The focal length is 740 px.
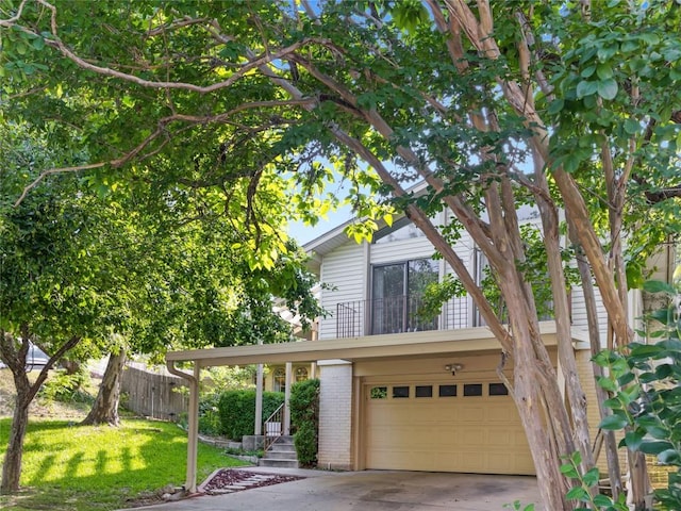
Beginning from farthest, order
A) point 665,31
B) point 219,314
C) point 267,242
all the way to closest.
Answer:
point 219,314 > point 267,242 > point 665,31

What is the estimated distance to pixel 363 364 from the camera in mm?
17078

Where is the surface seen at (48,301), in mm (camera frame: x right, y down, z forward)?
(-4070, 645, 10328)

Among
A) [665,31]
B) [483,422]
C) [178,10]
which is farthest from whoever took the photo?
[483,422]

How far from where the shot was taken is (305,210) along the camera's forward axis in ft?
31.3

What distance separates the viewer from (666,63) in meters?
4.08

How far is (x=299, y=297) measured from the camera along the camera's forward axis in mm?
13391

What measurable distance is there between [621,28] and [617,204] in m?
1.56

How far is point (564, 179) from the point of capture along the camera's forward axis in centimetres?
485

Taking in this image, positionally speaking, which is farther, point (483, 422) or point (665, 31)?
point (483, 422)

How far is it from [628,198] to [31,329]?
9.04 meters

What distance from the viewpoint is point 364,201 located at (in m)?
9.29

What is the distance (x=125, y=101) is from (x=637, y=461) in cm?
591

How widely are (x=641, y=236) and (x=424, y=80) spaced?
3.21 m

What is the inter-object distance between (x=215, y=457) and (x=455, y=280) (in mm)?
10217

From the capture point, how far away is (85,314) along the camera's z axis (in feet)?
35.2

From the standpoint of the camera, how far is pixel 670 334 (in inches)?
97.8

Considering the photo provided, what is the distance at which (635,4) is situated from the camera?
5.95 m

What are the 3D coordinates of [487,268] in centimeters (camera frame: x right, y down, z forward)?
(188, 17, 945)

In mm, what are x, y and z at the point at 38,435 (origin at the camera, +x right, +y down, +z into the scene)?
(-7103, 4247, 17453)

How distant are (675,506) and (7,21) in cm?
512

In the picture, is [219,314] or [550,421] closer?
[550,421]

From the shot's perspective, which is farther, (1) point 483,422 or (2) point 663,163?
(1) point 483,422
